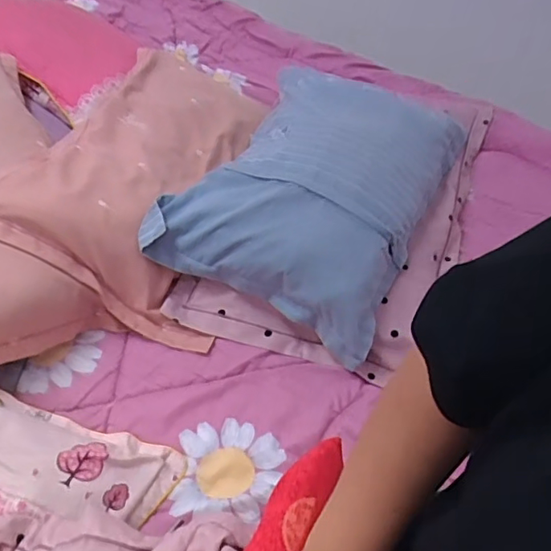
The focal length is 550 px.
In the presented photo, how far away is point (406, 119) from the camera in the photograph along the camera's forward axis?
42.11 inches

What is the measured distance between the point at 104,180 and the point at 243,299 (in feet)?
1.052

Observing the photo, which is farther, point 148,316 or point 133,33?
point 133,33

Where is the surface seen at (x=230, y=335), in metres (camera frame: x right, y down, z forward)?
(-0.078, 0.103, 0.943)

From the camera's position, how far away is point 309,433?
0.853 metres

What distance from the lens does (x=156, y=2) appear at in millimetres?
1589

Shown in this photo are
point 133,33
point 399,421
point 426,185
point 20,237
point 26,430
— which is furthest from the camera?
point 133,33

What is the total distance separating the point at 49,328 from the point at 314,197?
484mm

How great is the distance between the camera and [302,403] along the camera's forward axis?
88.1 cm

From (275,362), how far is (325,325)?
0.113 m

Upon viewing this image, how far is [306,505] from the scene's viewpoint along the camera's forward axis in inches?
20.87

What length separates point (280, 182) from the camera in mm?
910

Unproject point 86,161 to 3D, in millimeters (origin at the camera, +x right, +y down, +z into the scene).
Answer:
(-339, -205, 987)

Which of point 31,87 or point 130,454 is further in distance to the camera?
point 31,87

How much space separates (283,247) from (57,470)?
459 mm

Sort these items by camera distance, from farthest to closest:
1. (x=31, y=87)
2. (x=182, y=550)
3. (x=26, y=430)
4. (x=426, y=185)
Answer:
(x=31, y=87), (x=426, y=185), (x=26, y=430), (x=182, y=550)

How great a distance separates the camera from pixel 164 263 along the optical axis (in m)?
0.929

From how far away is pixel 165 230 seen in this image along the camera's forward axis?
899 millimetres

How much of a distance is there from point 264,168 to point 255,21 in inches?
28.22

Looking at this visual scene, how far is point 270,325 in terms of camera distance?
93.8 cm

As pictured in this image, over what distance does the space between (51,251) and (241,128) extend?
18.18 inches

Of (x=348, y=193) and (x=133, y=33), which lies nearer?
(x=348, y=193)

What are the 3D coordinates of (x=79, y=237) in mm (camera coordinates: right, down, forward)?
(-319, -62, 893)
